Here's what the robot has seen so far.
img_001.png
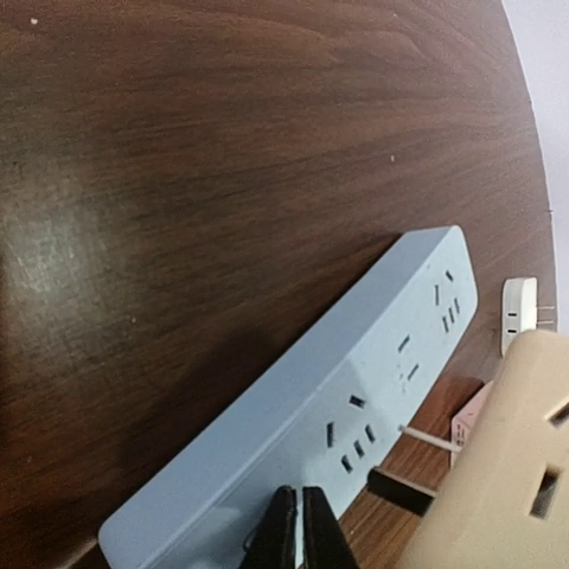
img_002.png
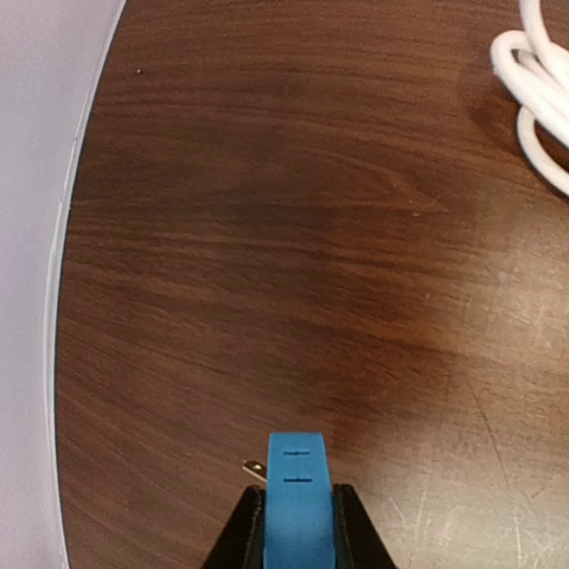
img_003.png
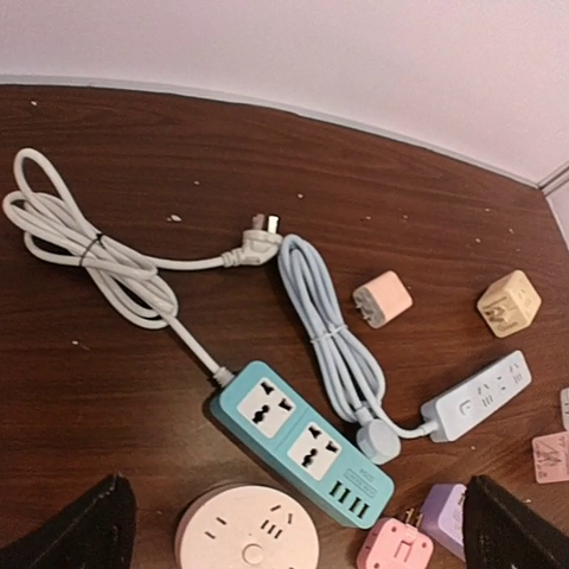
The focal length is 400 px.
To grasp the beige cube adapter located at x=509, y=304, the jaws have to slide right.
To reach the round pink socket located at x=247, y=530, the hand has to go left.
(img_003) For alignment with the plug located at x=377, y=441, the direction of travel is right.
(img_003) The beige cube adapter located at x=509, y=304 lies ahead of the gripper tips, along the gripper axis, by 33cm.
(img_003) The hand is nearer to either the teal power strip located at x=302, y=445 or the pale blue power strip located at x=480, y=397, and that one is the teal power strip.
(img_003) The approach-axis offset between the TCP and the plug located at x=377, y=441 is 16cm.
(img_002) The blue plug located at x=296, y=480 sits 10cm from the camera.
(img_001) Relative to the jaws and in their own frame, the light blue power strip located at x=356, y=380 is 2cm to the right, 2cm up and 3cm forward.
